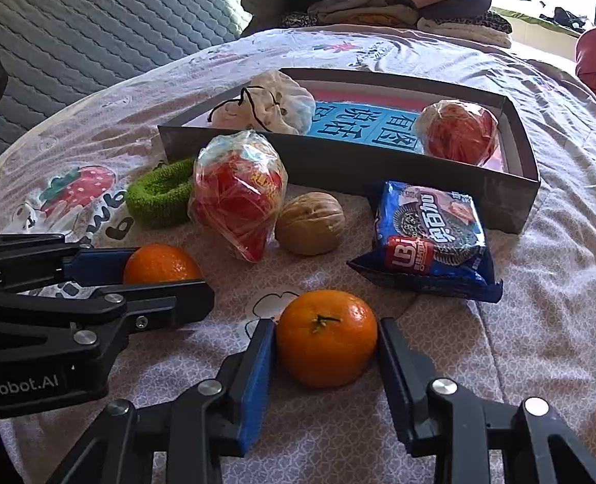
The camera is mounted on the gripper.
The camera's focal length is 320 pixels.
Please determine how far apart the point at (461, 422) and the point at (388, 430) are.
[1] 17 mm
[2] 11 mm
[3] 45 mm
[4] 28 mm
3
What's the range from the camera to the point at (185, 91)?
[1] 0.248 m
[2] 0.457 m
2
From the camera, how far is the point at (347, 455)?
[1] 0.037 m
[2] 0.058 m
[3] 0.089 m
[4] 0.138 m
3
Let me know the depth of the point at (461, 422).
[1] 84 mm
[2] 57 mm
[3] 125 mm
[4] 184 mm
2
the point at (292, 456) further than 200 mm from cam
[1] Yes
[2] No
2
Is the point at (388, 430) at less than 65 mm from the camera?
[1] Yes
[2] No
2
